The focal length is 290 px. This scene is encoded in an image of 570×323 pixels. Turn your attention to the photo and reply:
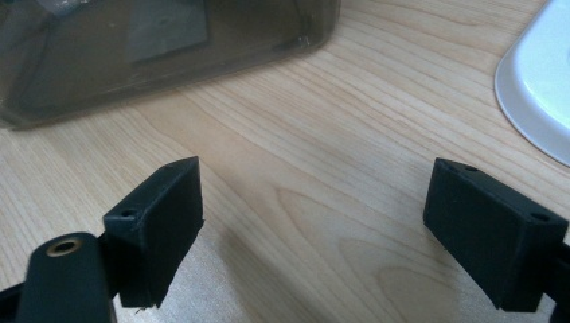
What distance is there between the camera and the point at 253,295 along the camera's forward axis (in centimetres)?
9.7

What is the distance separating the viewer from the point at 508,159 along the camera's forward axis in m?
0.107

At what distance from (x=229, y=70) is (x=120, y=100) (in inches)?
2.40

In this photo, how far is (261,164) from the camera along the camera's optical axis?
12.2 centimetres

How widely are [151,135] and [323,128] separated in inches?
3.24

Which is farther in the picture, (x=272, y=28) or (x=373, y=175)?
(x=272, y=28)

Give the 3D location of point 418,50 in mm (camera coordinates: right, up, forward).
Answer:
(66, 54, 142)

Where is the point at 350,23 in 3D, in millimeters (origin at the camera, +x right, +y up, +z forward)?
(36, 76, 161)

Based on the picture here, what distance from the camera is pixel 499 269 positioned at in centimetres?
6.4

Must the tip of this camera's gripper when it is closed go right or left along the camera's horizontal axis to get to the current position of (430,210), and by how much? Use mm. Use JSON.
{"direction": "right", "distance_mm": 40}

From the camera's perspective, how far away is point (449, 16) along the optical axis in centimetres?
15.2

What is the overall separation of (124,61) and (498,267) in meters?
0.199

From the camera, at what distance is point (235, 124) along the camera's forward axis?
0.445ft

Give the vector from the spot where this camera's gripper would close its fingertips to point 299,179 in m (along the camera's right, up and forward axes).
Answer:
(-0.003, -0.001, 0.004)

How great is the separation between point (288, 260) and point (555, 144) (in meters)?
0.104

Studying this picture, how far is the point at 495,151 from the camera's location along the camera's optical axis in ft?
0.360

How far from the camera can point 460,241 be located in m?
0.076

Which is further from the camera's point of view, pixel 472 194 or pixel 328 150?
pixel 328 150

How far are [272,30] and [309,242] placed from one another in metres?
0.123

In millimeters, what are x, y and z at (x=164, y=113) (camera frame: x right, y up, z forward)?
(-60, 24, 147)

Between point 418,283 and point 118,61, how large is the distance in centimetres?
19.2

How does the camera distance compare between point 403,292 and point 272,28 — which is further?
point 272,28

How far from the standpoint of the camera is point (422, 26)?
0.151m

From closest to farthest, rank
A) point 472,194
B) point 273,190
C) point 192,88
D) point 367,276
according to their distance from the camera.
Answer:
point 472,194 → point 367,276 → point 273,190 → point 192,88

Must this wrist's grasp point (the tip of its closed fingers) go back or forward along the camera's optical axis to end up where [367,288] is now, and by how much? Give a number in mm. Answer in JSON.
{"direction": "back", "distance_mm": 20}

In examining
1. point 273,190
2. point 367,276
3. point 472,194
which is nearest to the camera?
point 472,194

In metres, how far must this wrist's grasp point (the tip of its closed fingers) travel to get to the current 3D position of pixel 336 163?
0.014
